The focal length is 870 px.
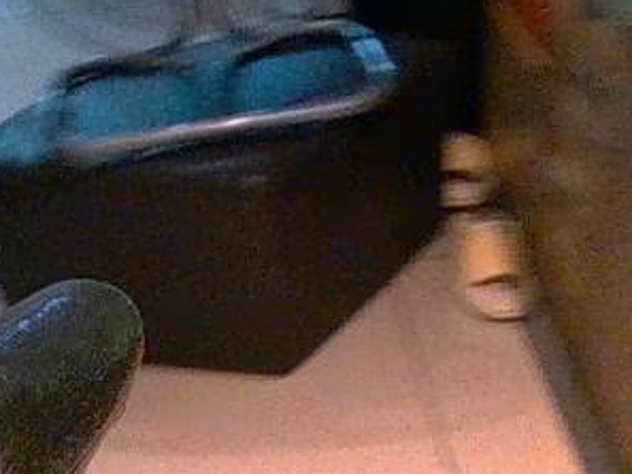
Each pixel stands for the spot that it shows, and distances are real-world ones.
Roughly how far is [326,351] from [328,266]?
0.118 metres

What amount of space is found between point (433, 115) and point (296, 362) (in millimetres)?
340

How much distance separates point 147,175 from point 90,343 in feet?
2.575

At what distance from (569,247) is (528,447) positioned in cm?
23.1

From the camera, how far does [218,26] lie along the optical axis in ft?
3.066

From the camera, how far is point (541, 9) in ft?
2.754

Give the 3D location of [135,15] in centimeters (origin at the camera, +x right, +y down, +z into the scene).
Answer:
(-18.6, -22.6, 88.4)

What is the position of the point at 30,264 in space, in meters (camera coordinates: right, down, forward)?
(-0.312, 0.032, 0.931)

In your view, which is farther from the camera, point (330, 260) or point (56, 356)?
point (330, 260)

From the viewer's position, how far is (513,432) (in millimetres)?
947

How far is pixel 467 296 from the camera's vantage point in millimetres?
1068

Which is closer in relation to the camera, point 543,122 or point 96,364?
point 96,364

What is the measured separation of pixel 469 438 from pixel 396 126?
1.186 feet

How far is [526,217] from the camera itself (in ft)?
3.272

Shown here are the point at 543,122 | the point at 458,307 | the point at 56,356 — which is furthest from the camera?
the point at 458,307

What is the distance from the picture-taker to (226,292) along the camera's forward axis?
93.5cm

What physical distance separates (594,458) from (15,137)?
71.1 centimetres

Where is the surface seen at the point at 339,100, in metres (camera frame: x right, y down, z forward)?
(0.025, -0.144, 0.926)

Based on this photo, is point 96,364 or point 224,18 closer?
point 96,364

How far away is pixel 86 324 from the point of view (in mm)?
91

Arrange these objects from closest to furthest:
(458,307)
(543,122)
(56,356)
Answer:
(56,356) < (543,122) < (458,307)

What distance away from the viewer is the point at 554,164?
87.2 cm

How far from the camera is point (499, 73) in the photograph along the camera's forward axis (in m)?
1.006
